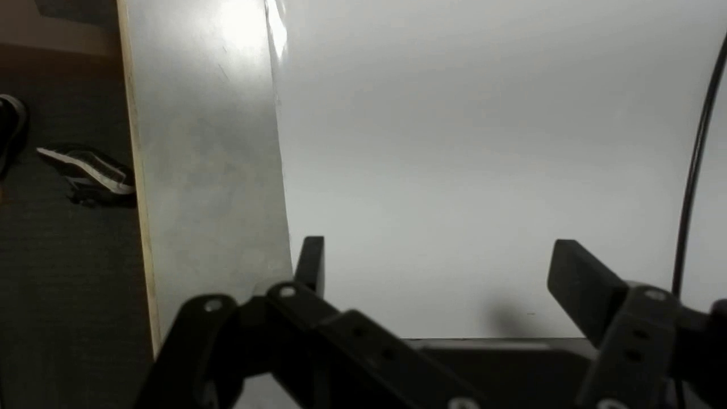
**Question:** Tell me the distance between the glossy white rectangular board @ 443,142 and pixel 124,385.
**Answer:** 1402 mm

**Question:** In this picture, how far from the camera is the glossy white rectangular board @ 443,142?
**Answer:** 285 mm

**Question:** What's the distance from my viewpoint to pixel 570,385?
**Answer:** 84 mm

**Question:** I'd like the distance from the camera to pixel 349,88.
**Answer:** 295 mm

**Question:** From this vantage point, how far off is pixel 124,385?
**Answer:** 1281 mm

